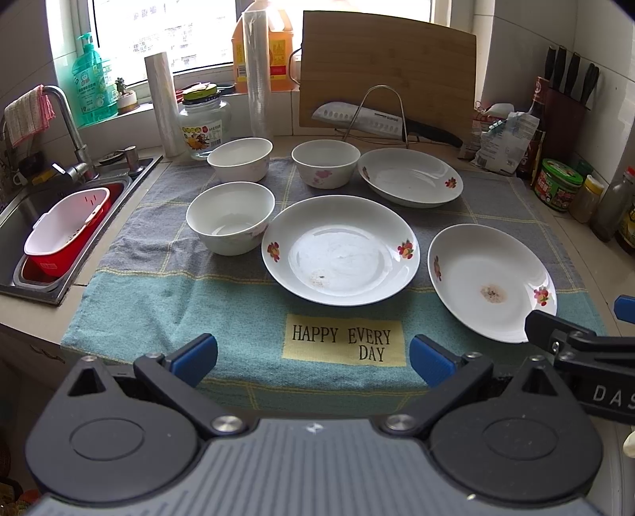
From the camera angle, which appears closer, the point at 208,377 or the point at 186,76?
the point at 208,377

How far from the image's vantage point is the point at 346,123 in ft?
1.682

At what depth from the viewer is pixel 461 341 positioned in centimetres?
27.5

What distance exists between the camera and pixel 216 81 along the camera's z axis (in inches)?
24.47

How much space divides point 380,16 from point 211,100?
0.372 metres

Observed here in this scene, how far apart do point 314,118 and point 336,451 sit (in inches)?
22.09

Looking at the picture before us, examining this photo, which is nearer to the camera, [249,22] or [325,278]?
[325,278]

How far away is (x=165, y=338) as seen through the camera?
0.275 metres

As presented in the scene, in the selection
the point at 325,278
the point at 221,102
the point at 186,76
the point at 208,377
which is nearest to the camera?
the point at 208,377

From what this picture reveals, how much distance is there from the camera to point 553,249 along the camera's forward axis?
0.369 metres

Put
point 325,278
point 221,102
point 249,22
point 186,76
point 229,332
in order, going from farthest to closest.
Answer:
point 186,76, point 221,102, point 249,22, point 325,278, point 229,332

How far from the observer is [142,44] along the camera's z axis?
0.556 meters

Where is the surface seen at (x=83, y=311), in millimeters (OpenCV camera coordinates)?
(-294, 57, 289)

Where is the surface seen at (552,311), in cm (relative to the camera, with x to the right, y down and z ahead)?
(27.7, 5.2, 25.8)

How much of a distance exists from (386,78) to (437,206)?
0.887 ft

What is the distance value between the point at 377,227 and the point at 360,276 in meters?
0.081

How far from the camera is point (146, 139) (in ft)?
2.037

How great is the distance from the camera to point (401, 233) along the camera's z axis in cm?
35.2

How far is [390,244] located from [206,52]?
70.9cm

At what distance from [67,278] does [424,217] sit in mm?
549

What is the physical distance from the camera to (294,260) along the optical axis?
1.133 feet

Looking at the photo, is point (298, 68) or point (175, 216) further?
point (298, 68)

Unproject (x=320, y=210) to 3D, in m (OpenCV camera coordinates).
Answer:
(0.007, -0.075, 0.387)
